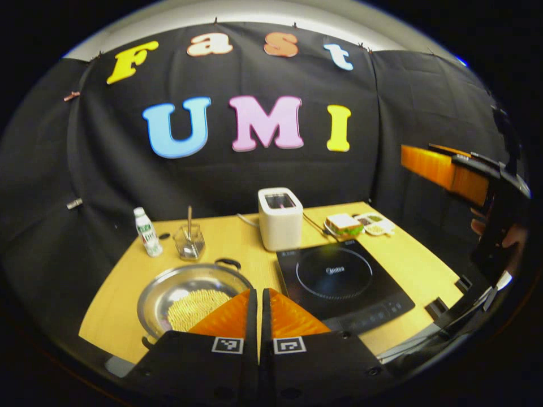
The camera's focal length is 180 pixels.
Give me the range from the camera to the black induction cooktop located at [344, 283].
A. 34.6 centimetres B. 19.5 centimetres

A

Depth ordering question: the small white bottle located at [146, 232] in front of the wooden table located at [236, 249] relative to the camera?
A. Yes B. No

A

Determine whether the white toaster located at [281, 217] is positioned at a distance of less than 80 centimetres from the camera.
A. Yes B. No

A

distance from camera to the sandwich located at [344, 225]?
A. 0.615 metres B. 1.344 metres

A

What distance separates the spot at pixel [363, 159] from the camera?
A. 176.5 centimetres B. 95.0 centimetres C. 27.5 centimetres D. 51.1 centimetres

B

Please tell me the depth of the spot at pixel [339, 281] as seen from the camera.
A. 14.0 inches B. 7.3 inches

A

